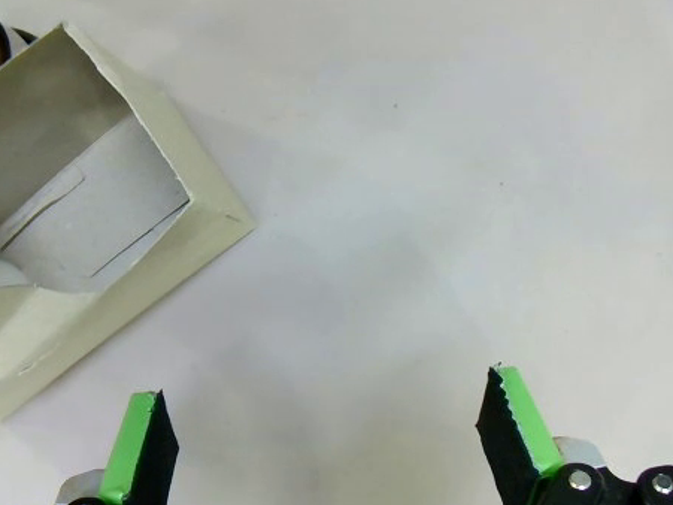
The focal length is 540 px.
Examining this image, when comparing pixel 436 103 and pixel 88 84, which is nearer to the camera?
pixel 88 84

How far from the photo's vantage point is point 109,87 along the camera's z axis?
222 mm

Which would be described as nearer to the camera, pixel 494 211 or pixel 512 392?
pixel 512 392

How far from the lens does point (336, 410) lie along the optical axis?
23.7 cm

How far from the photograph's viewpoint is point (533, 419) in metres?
0.115

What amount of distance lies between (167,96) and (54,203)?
0.265 feet

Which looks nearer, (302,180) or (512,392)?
(512,392)

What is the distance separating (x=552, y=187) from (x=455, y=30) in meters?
0.089

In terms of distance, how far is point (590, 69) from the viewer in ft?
0.791

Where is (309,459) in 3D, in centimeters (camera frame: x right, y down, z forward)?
(-1.1, 9.4, 23.5)

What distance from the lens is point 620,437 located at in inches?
8.96

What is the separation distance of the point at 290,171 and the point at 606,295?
0.523 ft

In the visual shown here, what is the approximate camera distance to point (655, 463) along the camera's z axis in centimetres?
22.5

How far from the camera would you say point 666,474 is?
89mm

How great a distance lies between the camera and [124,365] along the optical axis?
24.3 centimetres

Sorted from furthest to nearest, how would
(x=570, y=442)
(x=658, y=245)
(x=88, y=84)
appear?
(x=658, y=245)
(x=88, y=84)
(x=570, y=442)

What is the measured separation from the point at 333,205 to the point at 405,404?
0.311 feet

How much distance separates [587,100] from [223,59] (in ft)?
0.592

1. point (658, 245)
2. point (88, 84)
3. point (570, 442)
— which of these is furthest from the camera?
point (658, 245)

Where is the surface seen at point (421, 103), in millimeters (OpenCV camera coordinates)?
(40, -69, 245)

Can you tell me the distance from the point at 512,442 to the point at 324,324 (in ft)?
0.438

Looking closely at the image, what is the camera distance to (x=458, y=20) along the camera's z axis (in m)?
0.247

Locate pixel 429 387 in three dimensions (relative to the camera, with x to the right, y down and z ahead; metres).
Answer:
(0.042, 0.060, 0.235)
